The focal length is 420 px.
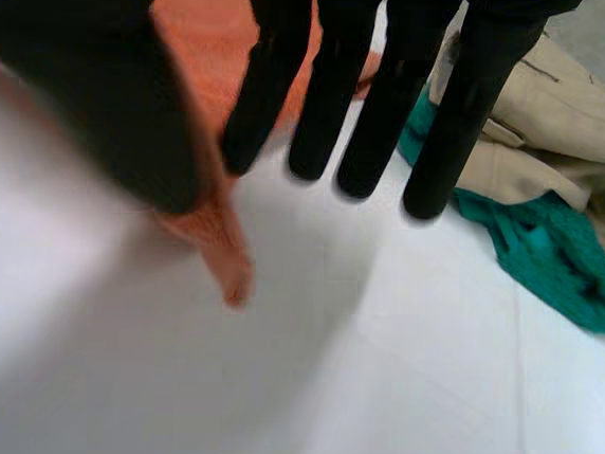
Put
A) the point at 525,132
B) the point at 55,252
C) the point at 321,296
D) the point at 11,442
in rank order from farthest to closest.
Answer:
the point at 525,132 → the point at 321,296 → the point at 55,252 → the point at 11,442

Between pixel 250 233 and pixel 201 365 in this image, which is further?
pixel 250 233

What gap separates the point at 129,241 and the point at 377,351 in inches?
4.70

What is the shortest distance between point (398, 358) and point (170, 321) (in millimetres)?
106

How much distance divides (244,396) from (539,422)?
15.7 centimetres

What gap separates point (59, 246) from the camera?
15.4 cm

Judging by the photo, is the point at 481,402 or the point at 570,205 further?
the point at 570,205

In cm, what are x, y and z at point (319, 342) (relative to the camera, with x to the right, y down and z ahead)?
(0.8, 5.0, 18.3)

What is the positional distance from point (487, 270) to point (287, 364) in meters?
0.16

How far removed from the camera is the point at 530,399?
0.722 ft

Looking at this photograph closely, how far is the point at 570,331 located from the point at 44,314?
0.964ft

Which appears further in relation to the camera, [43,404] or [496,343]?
[496,343]

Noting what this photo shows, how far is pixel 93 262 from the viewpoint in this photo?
6.17 inches

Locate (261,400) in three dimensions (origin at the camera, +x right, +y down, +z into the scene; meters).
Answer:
(-0.016, 0.066, 0.158)

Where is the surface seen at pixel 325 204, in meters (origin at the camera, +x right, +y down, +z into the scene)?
(0.013, -0.012, 0.235)

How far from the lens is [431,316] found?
0.730ft

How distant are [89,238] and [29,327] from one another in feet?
0.13

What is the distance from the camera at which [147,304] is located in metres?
0.16

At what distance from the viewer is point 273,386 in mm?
163

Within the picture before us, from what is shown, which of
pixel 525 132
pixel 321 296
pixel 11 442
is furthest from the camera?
pixel 525 132

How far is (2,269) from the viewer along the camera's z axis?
14.1 cm

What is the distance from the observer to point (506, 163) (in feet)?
0.86

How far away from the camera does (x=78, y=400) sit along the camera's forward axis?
0.13 meters
